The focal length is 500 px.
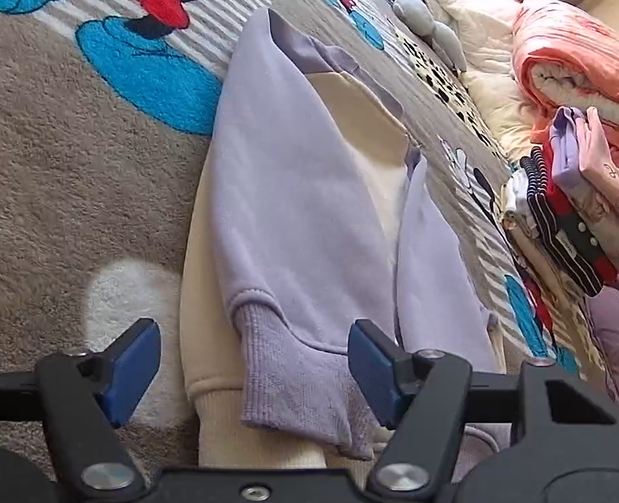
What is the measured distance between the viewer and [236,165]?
234 millimetres

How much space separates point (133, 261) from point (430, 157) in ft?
1.506

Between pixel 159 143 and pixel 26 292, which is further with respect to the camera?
pixel 159 143

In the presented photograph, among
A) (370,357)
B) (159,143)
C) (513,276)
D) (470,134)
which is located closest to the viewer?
(370,357)

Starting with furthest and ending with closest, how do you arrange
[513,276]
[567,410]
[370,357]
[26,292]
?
[513,276]
[26,292]
[370,357]
[567,410]

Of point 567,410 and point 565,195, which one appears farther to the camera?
point 565,195

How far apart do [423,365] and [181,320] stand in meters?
0.113

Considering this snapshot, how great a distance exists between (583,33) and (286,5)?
2.918 ft

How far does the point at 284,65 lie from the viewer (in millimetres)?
325

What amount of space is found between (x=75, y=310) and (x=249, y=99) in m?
0.164

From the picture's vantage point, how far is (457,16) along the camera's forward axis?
1.289 metres

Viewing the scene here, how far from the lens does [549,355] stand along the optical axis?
21.25 inches

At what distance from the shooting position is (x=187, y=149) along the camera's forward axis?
249mm

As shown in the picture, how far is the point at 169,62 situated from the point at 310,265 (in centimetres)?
15.5

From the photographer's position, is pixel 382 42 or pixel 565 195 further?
pixel 382 42

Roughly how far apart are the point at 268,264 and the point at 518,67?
102.5 cm

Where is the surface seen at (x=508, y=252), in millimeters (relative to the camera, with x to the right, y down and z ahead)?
(263, 5, 620)

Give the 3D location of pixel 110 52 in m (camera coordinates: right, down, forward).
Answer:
(-0.108, -0.109, 0.241)

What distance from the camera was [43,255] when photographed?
16.0 cm

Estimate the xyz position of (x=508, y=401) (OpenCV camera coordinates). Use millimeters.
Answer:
(42, 32, 96)

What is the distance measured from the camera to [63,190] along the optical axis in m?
0.180

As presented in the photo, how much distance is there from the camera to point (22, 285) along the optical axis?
14.9cm

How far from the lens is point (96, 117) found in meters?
0.211
